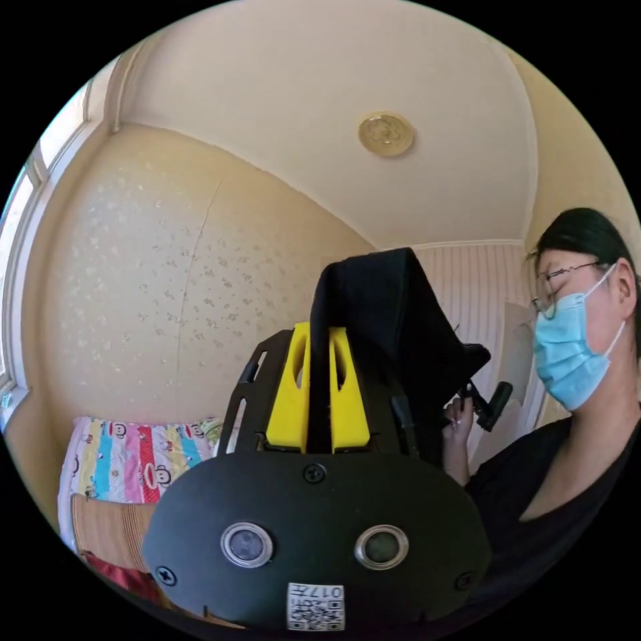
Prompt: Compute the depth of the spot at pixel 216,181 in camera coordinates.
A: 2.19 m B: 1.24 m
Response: B

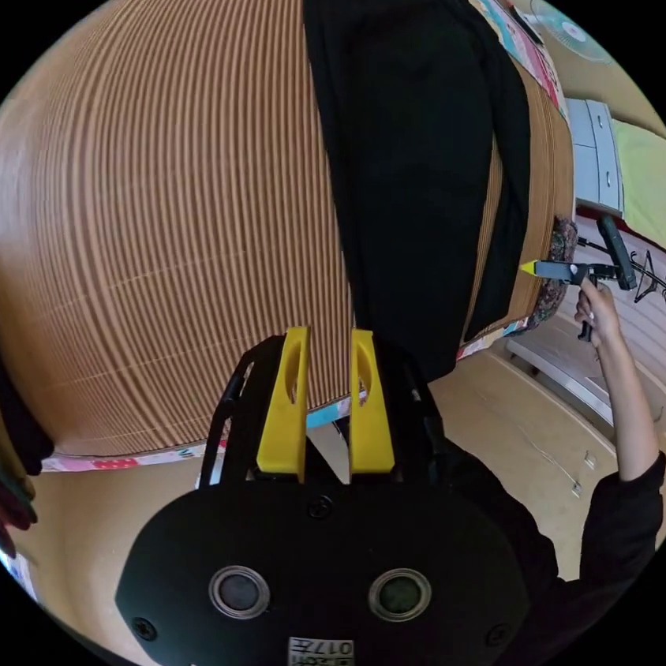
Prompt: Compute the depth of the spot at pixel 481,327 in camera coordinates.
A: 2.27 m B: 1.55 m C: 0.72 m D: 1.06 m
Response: C

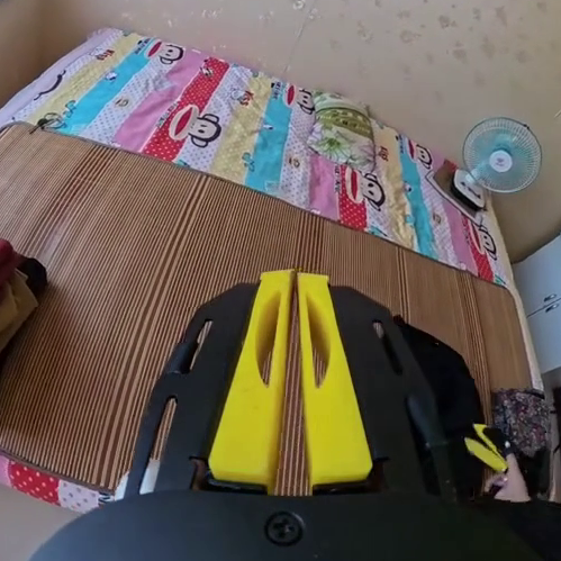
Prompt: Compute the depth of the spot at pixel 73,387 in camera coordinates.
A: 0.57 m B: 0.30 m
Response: A

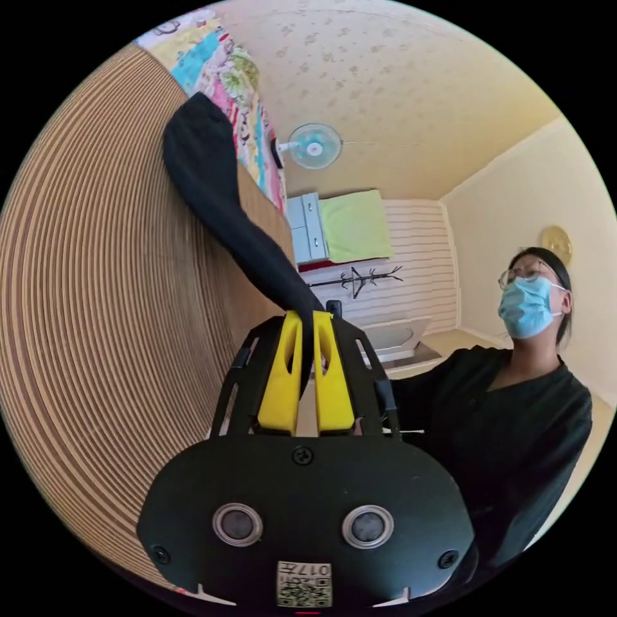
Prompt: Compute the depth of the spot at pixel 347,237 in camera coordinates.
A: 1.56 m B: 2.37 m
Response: B

